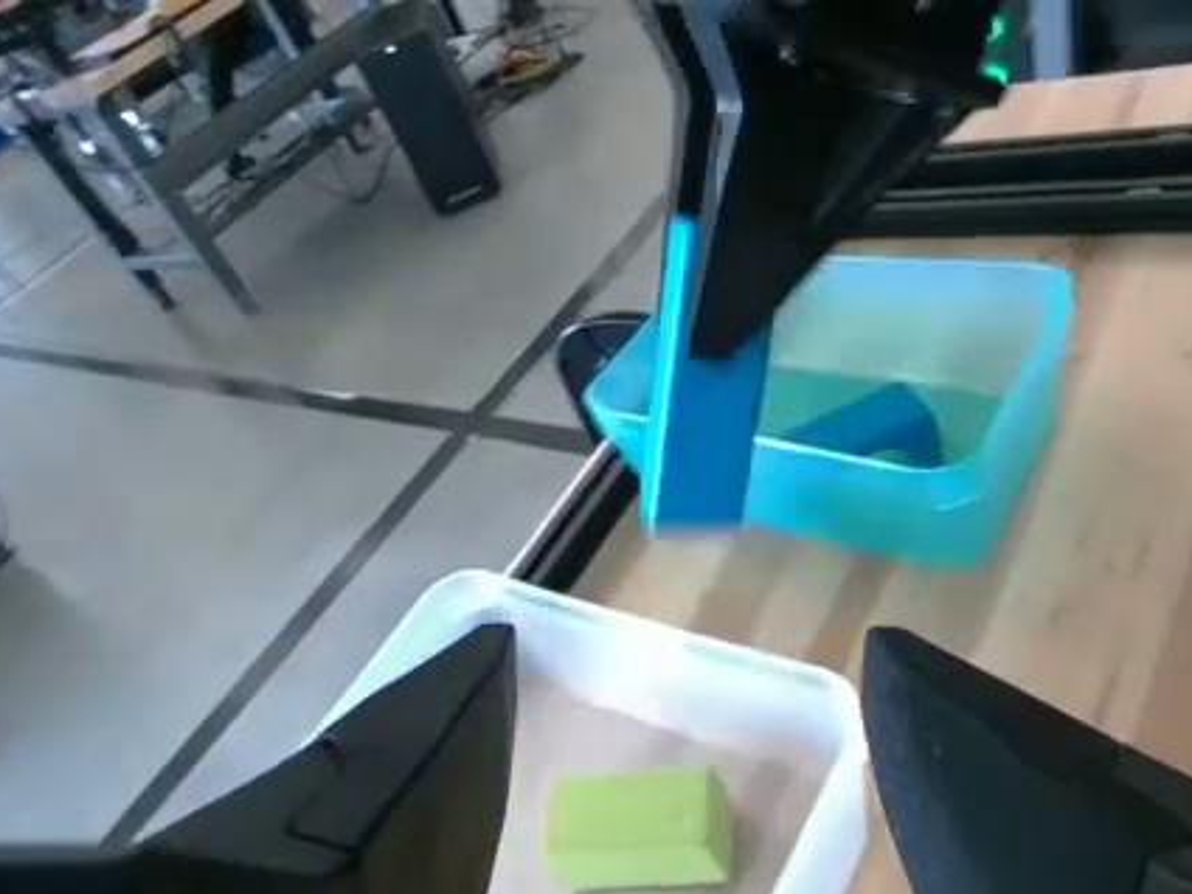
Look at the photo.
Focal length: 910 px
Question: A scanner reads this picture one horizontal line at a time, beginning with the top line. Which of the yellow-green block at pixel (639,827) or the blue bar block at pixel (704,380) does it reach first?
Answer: the blue bar block

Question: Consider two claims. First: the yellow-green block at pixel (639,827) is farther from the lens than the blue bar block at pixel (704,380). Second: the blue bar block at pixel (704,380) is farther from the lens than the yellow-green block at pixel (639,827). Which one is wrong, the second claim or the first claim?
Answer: the second claim

